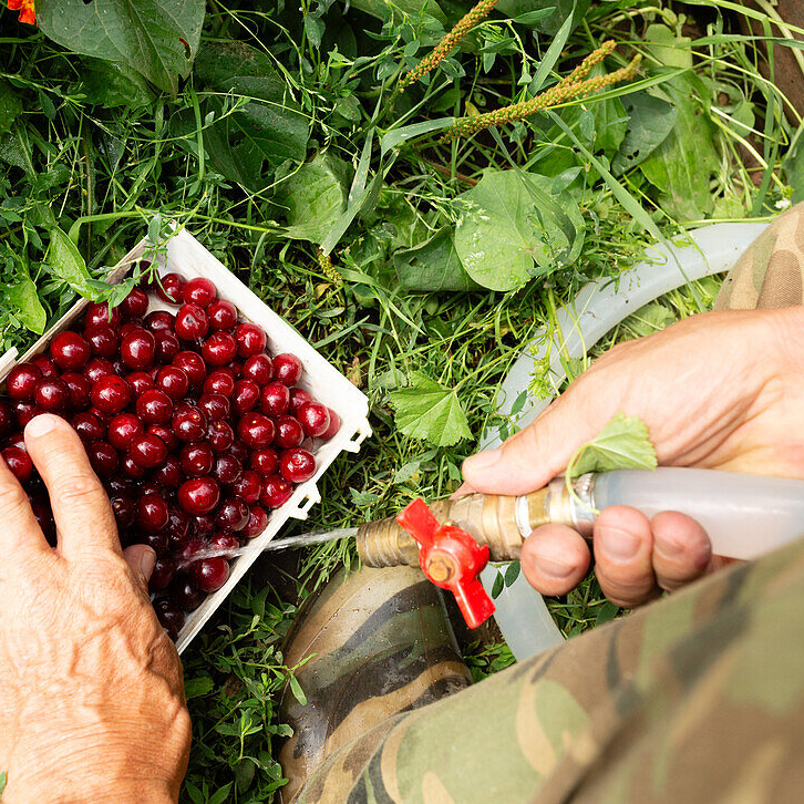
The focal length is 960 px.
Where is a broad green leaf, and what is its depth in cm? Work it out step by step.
Location: (248, 115)
Edges: (224, 43), (270, 184)
Size in pixels = √((270 - 224)² + (184 - 43)²) = 148 px
Physical size ≈ 8.4 cm
Depth = focal length × physical size / size in pixels = 960 × 8.4 / 148 = 54.5 cm
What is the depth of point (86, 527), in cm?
43.3
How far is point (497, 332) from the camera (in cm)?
60.5
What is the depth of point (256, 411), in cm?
50.4
